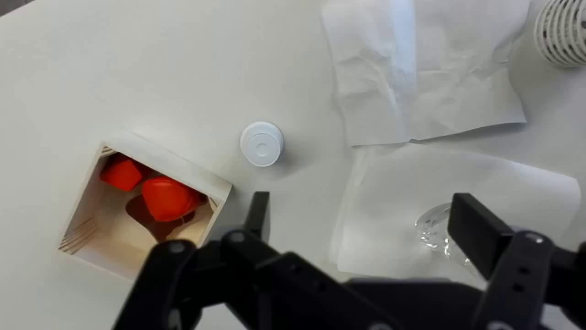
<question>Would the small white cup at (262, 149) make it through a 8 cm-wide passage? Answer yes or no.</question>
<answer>Yes.</answer>
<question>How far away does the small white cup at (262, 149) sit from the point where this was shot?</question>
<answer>Approximately 13.8 in.</answer>
